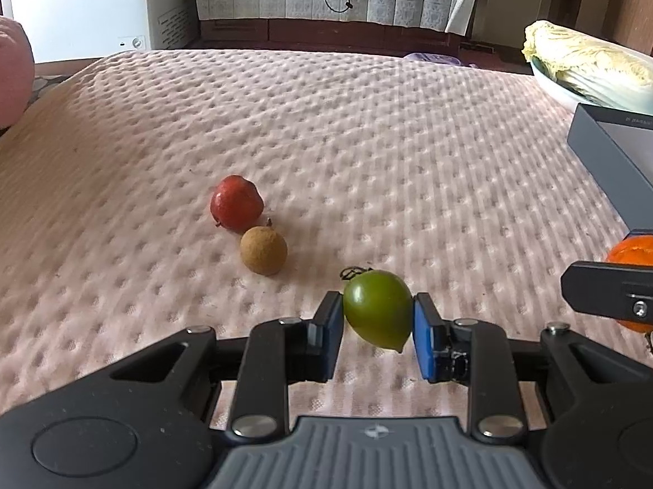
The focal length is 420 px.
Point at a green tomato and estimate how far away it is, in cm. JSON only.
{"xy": [378, 304], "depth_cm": 14.5}
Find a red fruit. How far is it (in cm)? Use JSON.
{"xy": [235, 206], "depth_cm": 22.5}
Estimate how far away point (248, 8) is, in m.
1.607
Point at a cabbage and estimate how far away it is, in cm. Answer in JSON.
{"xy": [616, 75], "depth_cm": 40.6}
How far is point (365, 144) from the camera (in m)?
0.330
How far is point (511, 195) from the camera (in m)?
0.296
